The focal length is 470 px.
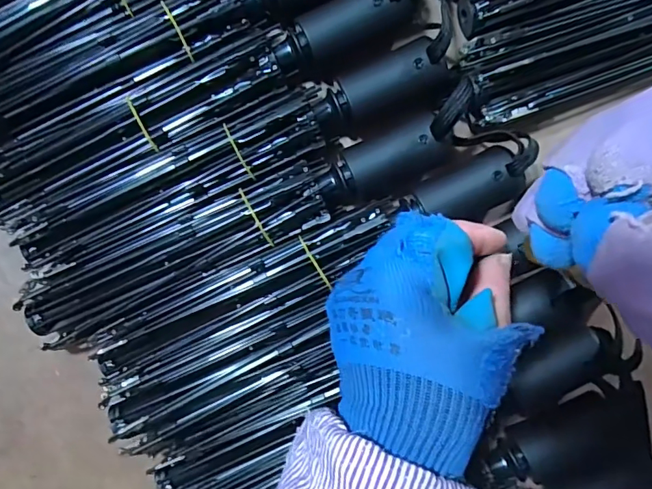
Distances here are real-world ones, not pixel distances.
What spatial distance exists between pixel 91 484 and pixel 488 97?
350 mm

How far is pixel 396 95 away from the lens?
275 millimetres

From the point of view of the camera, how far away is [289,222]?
27.8 cm

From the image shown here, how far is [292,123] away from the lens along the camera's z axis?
27.0 cm

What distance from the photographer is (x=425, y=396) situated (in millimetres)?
192

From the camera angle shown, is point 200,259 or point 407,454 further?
point 200,259

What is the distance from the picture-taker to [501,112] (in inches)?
10.93

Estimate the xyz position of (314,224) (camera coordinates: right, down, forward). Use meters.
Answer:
(-0.007, -0.012, 0.279)

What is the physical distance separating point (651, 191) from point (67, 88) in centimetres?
28.3

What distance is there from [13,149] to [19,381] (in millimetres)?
152

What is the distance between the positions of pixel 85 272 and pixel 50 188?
2.12 inches

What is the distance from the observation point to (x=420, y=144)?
0.269m

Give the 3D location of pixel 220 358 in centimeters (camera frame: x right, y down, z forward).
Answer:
(-6.3, 6.8, 27.6)

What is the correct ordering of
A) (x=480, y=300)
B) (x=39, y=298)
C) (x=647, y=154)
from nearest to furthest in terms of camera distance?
1. (x=647, y=154)
2. (x=480, y=300)
3. (x=39, y=298)

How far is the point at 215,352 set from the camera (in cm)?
27.5

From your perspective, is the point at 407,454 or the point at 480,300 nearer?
the point at 407,454

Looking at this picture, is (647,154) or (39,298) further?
(39,298)

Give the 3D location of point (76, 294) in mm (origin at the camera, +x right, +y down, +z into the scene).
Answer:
(-151, 30, 275)

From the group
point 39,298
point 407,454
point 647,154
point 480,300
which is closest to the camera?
point 647,154

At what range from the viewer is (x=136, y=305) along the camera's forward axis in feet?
0.908

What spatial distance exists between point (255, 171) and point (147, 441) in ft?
0.552

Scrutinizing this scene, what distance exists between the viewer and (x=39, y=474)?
298 millimetres

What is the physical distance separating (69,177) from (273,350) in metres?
0.159
